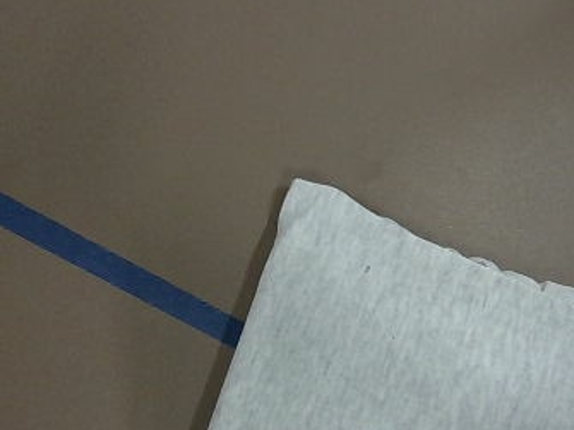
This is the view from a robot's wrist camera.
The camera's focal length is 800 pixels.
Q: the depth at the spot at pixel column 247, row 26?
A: It's roughly 33.0cm from the lens.
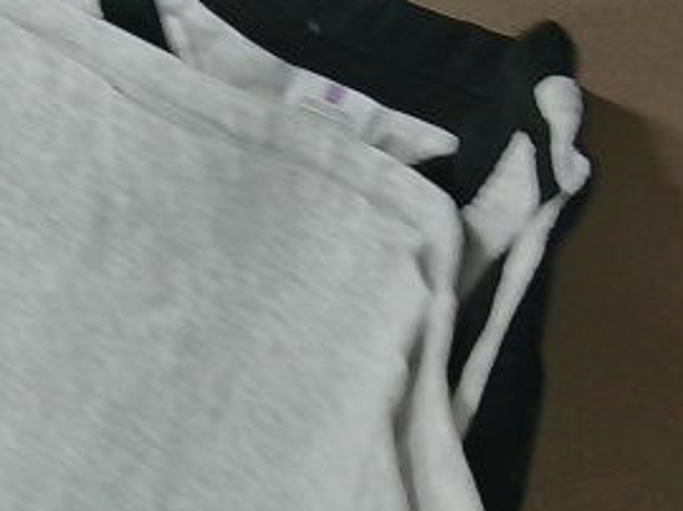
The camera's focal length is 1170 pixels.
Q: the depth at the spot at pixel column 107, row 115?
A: It's roughly 35.2cm from the lens.
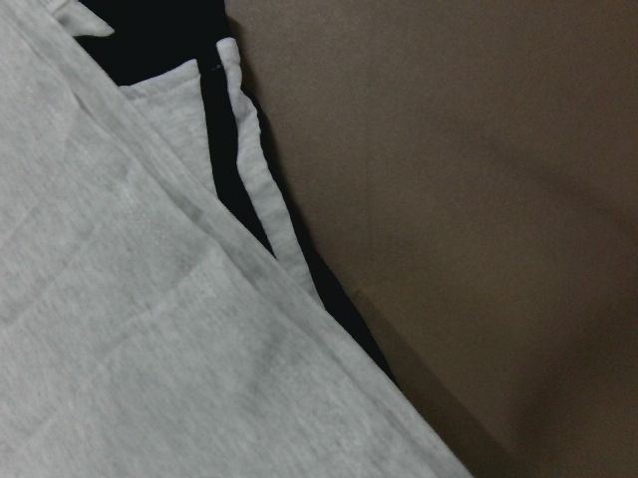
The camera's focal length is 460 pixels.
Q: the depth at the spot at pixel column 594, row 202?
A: It's roughly 14.3cm from the lens.
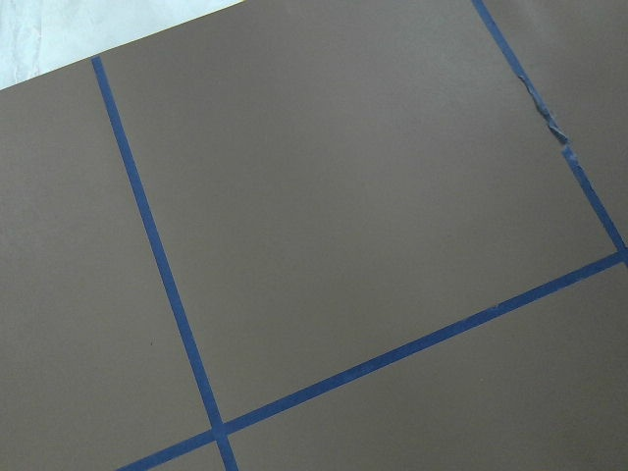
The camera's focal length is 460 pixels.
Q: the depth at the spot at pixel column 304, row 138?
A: It's roughly 45.7cm from the lens.
